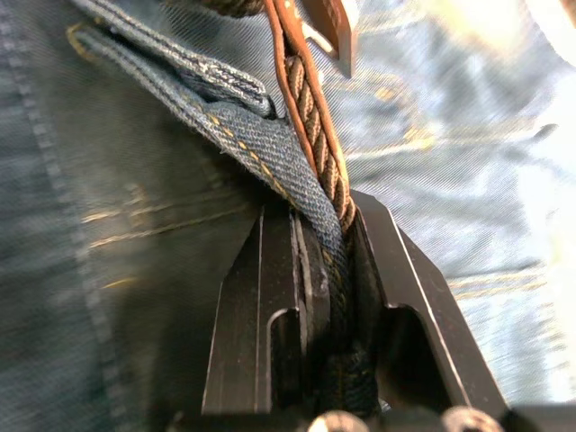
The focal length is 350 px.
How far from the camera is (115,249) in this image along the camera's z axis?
0.10 m

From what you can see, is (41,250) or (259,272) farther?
(41,250)

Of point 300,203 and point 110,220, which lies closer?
point 300,203

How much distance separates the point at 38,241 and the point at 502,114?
27.6 centimetres

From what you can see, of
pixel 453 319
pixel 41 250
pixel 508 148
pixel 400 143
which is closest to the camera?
pixel 453 319

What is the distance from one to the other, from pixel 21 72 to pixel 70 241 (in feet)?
0.19

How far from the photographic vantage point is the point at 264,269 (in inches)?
2.45

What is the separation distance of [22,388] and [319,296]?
7.9cm

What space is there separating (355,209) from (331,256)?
12 mm

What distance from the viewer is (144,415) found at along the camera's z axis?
0.303ft

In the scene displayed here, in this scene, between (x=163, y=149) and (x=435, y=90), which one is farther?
(x=435, y=90)

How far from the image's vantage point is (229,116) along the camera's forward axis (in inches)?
2.79

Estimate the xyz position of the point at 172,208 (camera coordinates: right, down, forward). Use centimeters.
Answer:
(-3.6, -0.1, 11.0)

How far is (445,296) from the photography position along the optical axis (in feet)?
0.20

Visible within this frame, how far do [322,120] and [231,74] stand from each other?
0.02 meters

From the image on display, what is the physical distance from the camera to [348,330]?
0.07 m

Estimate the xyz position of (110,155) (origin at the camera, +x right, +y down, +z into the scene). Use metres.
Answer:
(-0.055, -0.018, 0.110)

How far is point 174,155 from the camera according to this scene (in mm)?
115

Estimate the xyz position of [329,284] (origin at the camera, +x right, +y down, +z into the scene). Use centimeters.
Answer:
(0.8, 1.4, 6.8)

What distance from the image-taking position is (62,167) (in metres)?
0.10

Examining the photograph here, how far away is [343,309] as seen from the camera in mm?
68

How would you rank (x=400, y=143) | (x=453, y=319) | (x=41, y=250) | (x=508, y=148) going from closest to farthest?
(x=453, y=319) < (x=41, y=250) < (x=400, y=143) < (x=508, y=148)

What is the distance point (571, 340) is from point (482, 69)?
7.47 inches
